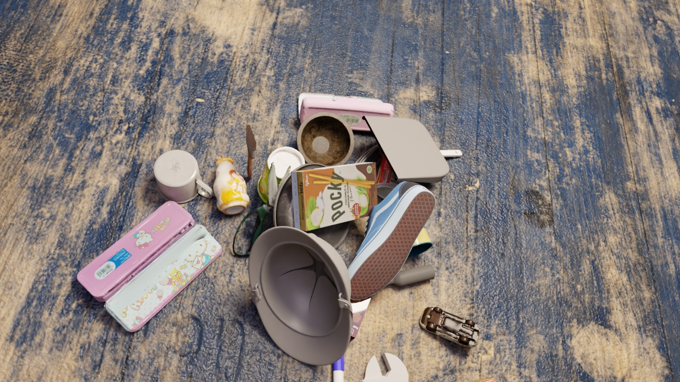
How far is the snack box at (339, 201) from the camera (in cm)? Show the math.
Endpoints: (292, 196), (377, 196)
Real span ~ 15.4 cm
Span in pixels = 377 - 292 = 85 px
Focal length ~ 490 px
Depth = focal length * real span / span in pixels = 490 * 15.4 / 85 = 88.8 cm
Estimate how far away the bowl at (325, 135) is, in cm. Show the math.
Endpoints: (296, 140), (354, 140)
Real span ~ 12.2 cm
Span in pixels = 354 - 296 = 58 px
Depth = focal length * real span / span in pixels = 490 * 12.2 / 58 = 103.1 cm
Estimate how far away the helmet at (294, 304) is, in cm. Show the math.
Endpoints: (300, 230), (300, 361)
Real span ~ 22.7 cm
Span in pixels = 361 - 230 = 131 px
Depth = focal length * real span / span in pixels = 490 * 22.7 / 131 = 84.9 cm
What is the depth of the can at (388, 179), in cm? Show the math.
Endpoints: (384, 156), (379, 198)
Real span ~ 9.0 cm
Span in pixels = sqrt((384 - 379)**2 + (198 - 156)**2) = 42 px
Depth = focal length * real span / span in pixels = 490 * 9.0 / 42 = 105.0 cm
